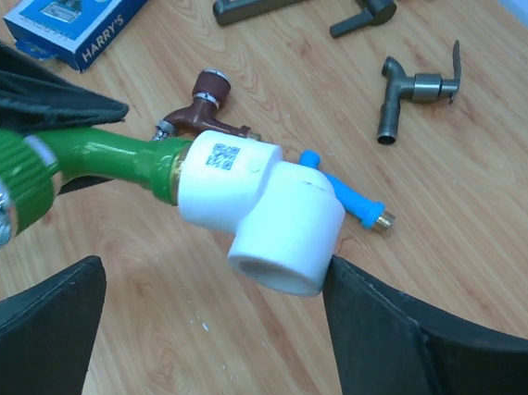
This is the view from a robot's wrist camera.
in this photo, which way does the brown faucet at (x=203, y=103) have to slide to end up at the dark grey faucet at (x=416, y=88): right or left?
Answer:
Right
Which sideways direction, as seen in the image, moves the gripper toward the white elbow fitting at (x=262, y=208)?
Answer:
Right
Which direction in the image, down or up, should the white elbow fitting at (x=262, y=208) be moved toward the dark grey faucet at (x=416, y=88)?
Answer:
Up
i need to know: does the brown faucet at (x=203, y=103) go farther from the camera or closer to the camera when it's moved to the white elbow fitting at (x=262, y=208)?
Answer:
Closer
relative to the white elbow fitting at (x=262, y=208), is the brown faucet at (x=203, y=103) down or up in the photo
Answer:
Up
To reach the white elbow fitting at (x=262, y=208), which is stationary, would the dark grey faucet at (x=416, y=88) move closer to the camera or farther from the camera?
Answer:
Closer
